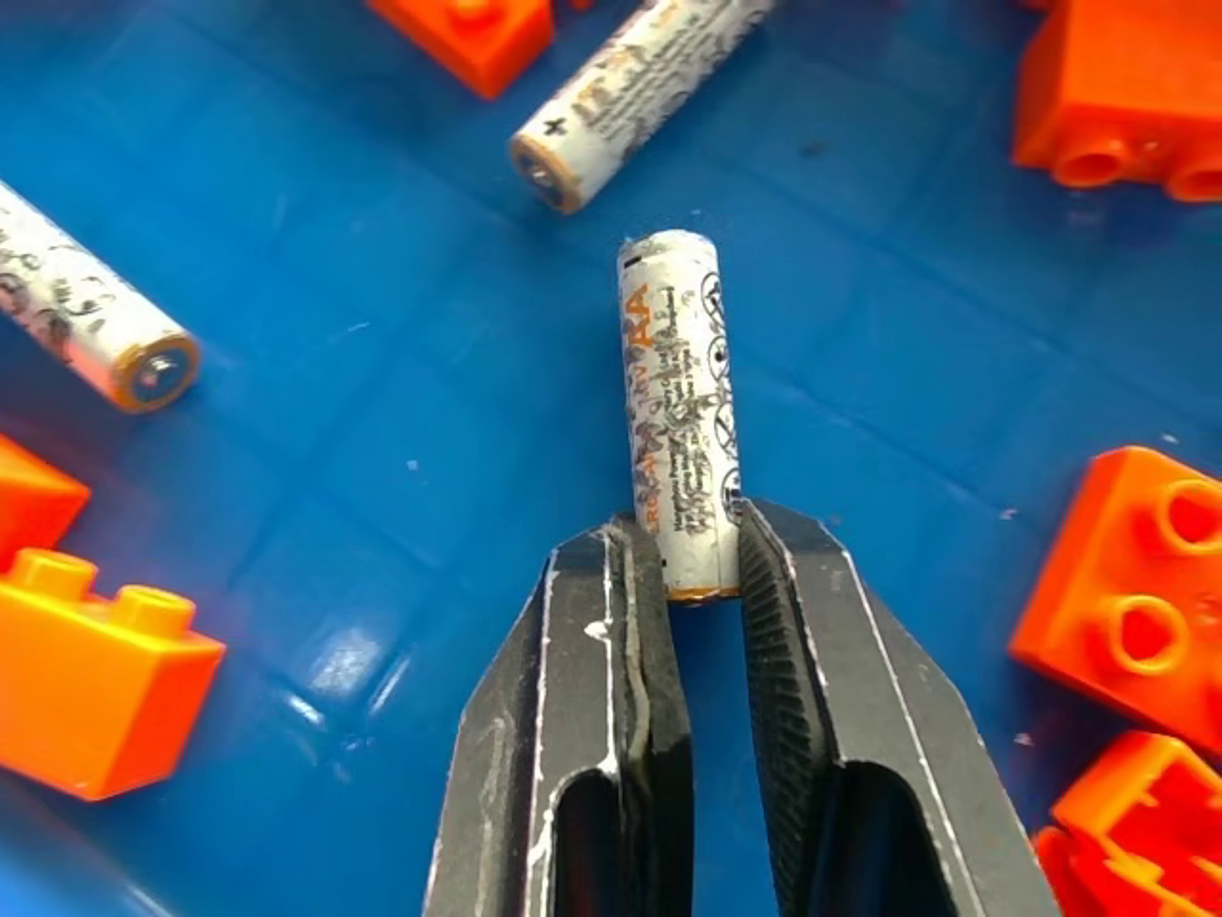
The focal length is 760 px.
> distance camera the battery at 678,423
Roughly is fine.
Close to 10 cm.
